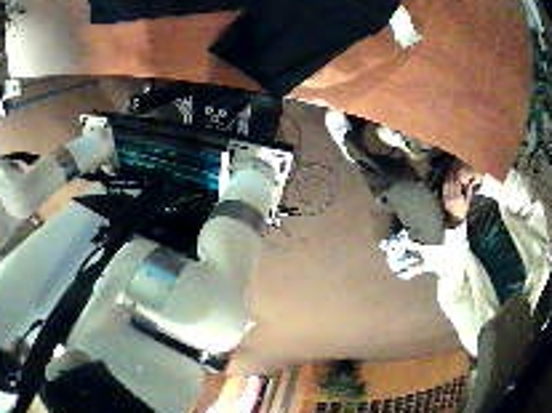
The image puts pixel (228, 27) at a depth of 20.7 cm.
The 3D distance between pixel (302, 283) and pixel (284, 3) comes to 202.7 cm.
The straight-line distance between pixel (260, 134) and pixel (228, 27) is 53.5 cm.
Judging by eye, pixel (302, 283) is 194.0 cm from the camera.
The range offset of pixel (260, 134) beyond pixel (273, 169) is 34.0 cm.
